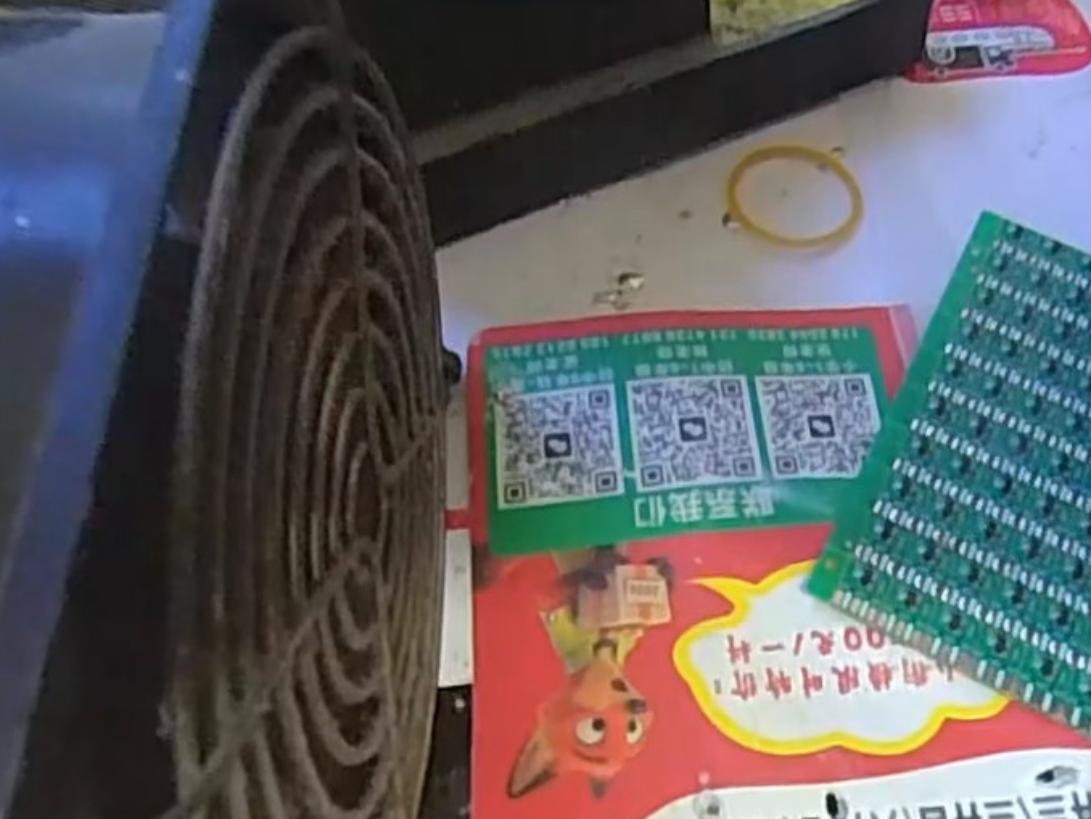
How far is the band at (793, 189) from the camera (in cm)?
23.6
